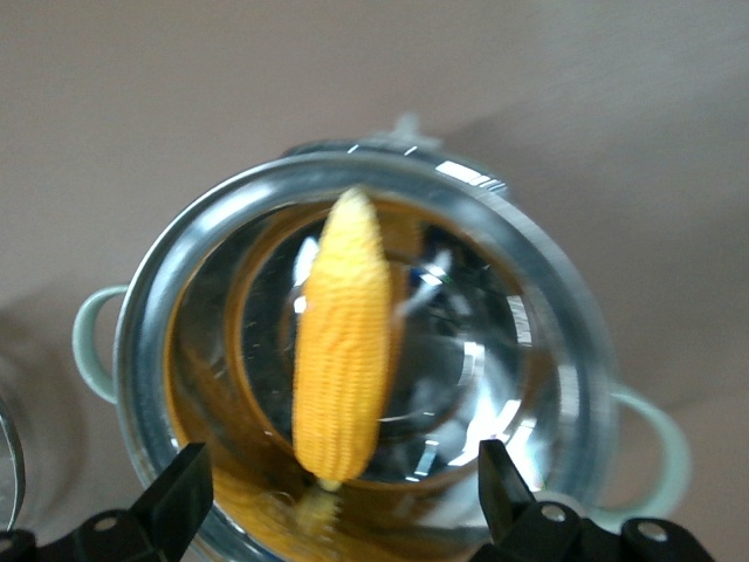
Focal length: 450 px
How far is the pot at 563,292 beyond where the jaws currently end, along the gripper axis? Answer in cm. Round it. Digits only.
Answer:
3
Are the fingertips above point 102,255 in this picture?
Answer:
No.
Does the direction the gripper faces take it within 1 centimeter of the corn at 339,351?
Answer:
No.
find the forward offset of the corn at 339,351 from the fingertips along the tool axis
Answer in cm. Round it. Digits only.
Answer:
6
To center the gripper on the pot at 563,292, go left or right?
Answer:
right
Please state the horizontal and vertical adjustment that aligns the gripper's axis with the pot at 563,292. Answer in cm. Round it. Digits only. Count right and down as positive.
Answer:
[9, -5]
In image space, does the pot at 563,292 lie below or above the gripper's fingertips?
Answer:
Above.
